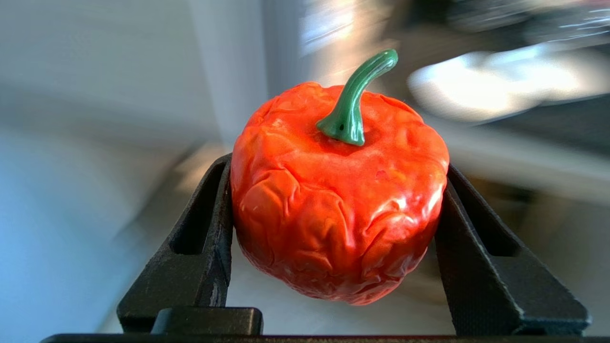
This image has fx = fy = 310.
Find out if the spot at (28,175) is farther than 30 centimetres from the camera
Yes
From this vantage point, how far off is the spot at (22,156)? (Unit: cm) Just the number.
56.8
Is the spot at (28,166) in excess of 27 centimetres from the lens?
Yes
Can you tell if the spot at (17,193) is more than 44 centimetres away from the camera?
Yes
